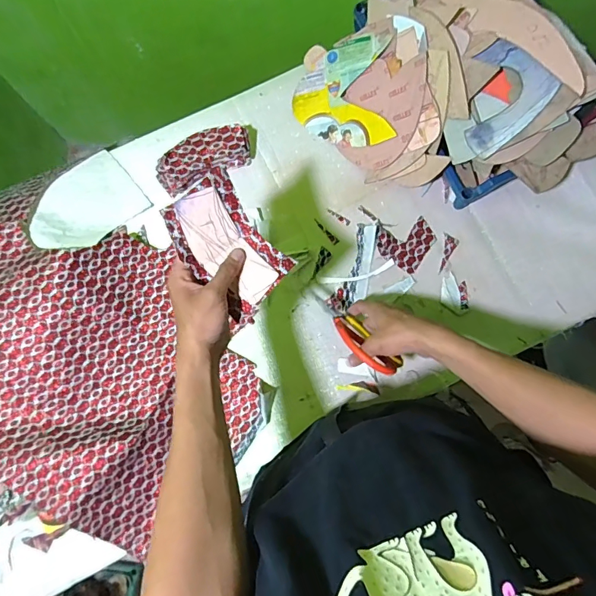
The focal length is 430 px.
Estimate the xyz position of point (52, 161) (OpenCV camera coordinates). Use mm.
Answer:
(-801, -444, 1398)

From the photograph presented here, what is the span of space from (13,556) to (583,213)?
40.34 inches

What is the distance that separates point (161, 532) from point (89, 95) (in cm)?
128.6

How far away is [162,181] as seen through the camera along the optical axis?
70.6 centimetres

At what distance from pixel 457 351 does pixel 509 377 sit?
0.198 ft

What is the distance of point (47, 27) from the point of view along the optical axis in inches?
39.09

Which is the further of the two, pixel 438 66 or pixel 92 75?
pixel 92 75

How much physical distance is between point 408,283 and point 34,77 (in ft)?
3.806

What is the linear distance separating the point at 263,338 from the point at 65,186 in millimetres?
404

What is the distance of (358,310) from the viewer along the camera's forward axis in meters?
0.627

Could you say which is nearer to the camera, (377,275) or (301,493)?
(301,493)

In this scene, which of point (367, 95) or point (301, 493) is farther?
point (367, 95)

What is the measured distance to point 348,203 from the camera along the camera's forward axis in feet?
2.341

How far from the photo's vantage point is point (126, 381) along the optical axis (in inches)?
25.62

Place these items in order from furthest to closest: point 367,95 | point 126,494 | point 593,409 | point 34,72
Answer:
1. point 34,72
2. point 367,95
3. point 126,494
4. point 593,409

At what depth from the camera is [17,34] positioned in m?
1.009

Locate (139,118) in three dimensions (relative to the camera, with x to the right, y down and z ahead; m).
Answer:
(-0.500, -0.568, 1.356)

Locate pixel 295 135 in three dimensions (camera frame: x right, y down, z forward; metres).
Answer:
(-0.004, -0.278, 0.731)

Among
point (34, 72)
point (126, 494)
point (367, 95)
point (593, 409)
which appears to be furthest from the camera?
point (34, 72)

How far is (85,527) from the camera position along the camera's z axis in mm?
581

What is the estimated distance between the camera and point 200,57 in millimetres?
1125

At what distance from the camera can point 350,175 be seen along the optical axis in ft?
2.367

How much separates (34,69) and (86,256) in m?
0.827
